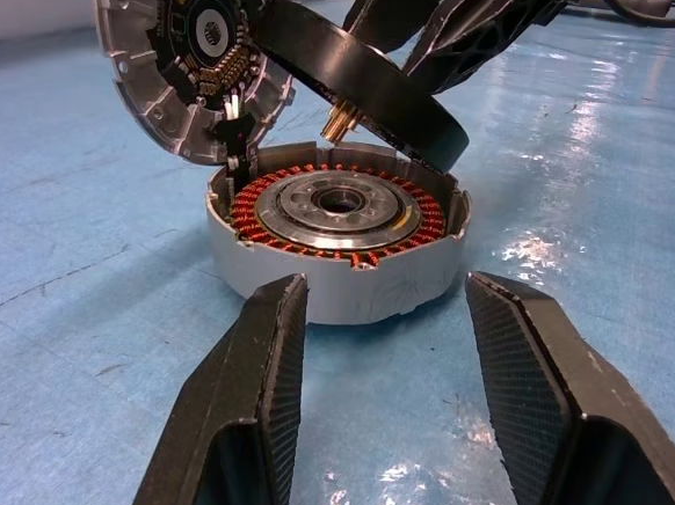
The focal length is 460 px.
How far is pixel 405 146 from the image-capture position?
0.429 feet

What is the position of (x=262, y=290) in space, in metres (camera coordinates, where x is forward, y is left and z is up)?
(0.102, 0.017, -0.008)

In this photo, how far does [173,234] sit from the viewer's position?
199 millimetres

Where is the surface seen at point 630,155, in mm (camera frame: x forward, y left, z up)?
(282, -187, 62)

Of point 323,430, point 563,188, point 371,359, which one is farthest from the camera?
point 563,188

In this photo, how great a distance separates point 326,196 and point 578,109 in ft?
0.93

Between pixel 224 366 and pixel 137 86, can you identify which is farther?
pixel 137 86

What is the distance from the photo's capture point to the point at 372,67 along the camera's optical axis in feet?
0.38

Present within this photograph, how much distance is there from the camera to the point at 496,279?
4.14 inches

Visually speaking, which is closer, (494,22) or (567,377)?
(567,377)

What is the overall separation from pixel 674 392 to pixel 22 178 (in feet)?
0.97

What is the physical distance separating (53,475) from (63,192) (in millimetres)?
158

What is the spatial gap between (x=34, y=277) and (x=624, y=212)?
26.4 centimetres

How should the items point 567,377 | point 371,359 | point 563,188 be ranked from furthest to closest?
point 563,188, point 371,359, point 567,377

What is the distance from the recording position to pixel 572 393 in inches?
2.44

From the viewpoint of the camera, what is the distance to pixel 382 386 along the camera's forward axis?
0.439 ft

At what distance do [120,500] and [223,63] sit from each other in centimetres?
14.0

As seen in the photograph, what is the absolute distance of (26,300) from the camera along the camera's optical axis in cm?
16.2

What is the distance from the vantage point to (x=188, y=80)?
0.15m

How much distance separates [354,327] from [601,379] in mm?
95

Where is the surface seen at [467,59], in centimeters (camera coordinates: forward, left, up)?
(13.8, -4.0, 5.9)

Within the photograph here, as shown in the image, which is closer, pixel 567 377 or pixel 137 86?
pixel 567 377

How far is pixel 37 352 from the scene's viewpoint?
0.14m
